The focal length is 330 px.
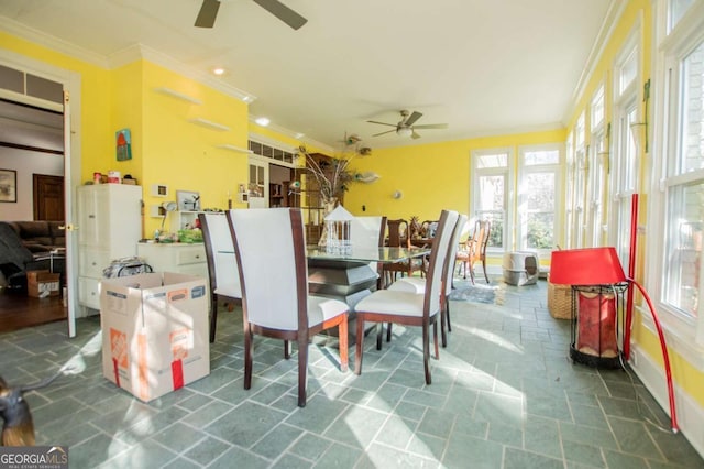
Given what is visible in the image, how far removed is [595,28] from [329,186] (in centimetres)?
293

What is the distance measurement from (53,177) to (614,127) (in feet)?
33.0

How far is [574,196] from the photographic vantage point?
15.8ft

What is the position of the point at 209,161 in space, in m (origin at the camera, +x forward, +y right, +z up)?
(4.32, -1.84, 0.95)

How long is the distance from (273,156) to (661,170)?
18.7ft

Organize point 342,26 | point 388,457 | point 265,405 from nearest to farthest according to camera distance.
point 388,457 → point 265,405 → point 342,26

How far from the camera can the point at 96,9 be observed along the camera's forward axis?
9.38 ft

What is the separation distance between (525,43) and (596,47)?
2.29 feet

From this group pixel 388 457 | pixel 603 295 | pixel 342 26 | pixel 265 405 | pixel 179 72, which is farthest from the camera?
pixel 179 72

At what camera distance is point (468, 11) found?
9.60 feet

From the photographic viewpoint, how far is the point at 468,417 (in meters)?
1.68

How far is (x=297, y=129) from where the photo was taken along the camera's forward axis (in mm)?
6562

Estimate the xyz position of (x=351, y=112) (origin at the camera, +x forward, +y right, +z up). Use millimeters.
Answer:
(5570, -9, 2025)

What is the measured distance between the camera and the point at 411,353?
251 cm

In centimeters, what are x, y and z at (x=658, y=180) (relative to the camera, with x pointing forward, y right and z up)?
(192, 176, 31)

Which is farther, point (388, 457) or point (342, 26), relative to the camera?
point (342, 26)

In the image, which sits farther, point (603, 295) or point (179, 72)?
point (179, 72)

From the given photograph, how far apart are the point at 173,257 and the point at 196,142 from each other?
4.90 feet

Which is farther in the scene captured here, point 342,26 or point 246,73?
point 246,73

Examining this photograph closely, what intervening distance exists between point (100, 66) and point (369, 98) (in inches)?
129

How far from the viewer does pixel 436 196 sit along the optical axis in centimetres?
730

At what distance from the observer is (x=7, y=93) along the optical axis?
122 inches

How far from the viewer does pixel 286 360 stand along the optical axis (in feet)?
7.80
